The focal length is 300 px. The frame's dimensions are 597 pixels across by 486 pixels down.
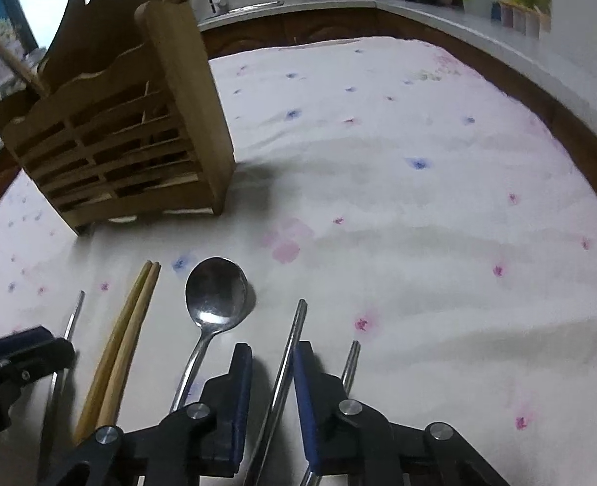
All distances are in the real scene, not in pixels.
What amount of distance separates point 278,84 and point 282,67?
68 mm

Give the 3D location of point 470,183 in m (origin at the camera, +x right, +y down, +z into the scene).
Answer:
(0.118, -0.043, 0.180)

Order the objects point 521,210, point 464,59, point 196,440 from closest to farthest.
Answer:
point 196,440, point 521,210, point 464,59

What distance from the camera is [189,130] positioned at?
0.15m

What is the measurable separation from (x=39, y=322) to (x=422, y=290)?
0.25 metres

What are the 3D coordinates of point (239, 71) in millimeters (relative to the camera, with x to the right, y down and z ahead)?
(-79, -253, 387)

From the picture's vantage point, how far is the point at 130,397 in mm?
116

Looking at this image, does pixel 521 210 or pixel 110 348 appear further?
pixel 521 210

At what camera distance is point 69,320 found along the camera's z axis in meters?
0.15

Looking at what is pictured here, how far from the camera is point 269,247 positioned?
0.543ft

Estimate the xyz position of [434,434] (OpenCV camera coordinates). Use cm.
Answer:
(3.7, 4.7, 6.1)

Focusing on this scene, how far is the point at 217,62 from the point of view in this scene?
427 millimetres

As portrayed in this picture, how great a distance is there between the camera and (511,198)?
0.17 meters

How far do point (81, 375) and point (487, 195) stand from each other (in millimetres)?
273

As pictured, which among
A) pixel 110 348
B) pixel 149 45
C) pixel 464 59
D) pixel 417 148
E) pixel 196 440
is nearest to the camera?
pixel 196 440

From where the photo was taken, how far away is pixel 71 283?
17.0 centimetres

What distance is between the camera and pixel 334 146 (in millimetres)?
223

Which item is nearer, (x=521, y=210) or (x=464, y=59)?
(x=521, y=210)

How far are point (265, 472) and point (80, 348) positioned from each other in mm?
128

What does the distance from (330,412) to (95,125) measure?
183 mm

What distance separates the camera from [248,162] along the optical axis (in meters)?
0.23

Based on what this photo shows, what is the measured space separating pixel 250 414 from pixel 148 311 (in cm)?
8.1

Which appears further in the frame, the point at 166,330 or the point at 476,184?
the point at 476,184
